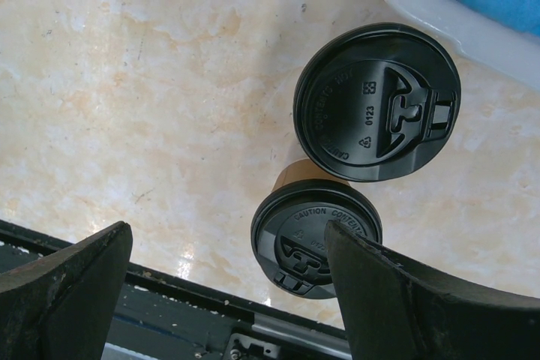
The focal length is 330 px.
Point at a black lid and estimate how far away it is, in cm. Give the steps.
Position in the image: (378, 90)
Edges: (294, 102), (459, 102)
Span in the image = 459 - 294 = 165 px
Actual span ~ 8.4 cm
Depth = focal length * actual span / span in the image = 330 * 8.4 / 165 = 16.8 cm
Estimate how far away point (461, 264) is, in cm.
31.7
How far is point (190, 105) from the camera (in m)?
0.29
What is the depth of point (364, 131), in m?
0.18
